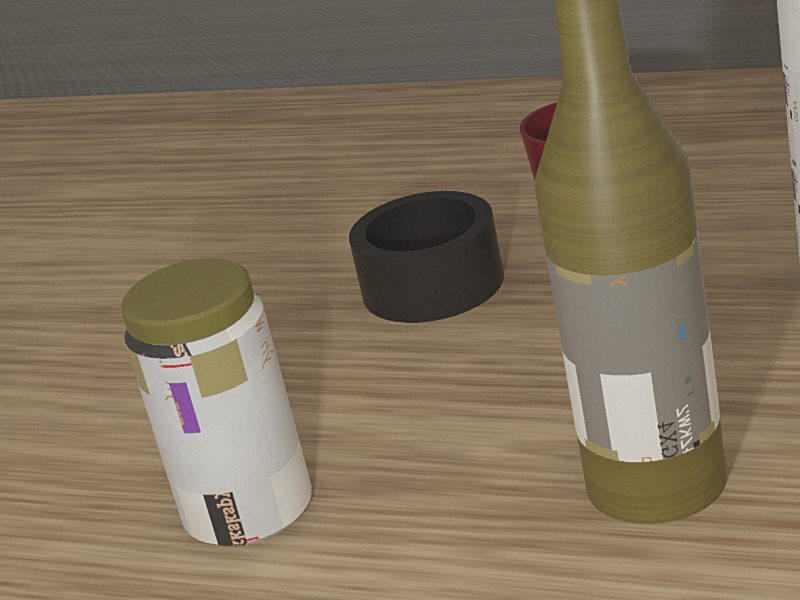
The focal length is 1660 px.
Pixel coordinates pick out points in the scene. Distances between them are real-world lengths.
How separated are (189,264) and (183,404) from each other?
81 mm

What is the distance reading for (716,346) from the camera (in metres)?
1.00

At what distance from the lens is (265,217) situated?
1.29 meters

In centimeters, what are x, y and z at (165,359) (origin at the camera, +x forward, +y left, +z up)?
(85.6, 12.1, -3.1)

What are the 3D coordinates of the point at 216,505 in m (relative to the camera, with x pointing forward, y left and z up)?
(0.899, 0.100, -0.112)

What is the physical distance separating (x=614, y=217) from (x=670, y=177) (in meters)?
0.03

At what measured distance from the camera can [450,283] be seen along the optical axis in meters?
1.09

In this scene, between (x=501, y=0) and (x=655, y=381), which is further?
(x=501, y=0)

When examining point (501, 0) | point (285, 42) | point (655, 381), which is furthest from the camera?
point (285, 42)

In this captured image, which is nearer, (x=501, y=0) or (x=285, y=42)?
(x=501, y=0)

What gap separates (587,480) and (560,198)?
175 mm

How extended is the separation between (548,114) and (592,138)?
1.098 ft

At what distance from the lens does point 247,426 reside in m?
0.88

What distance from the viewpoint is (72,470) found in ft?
3.35

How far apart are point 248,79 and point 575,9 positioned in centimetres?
82.1

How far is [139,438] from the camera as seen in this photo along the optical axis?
1.04 metres

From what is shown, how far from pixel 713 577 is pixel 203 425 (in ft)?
0.90

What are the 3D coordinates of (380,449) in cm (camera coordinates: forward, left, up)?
(97.6, 1.1, -8.8)

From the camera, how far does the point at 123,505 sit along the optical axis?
0.98 m

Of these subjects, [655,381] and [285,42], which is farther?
[285,42]

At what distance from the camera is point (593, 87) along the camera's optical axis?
2.533ft

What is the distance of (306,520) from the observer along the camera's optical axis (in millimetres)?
928

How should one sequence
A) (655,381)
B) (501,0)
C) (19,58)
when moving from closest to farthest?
(655,381)
(501,0)
(19,58)
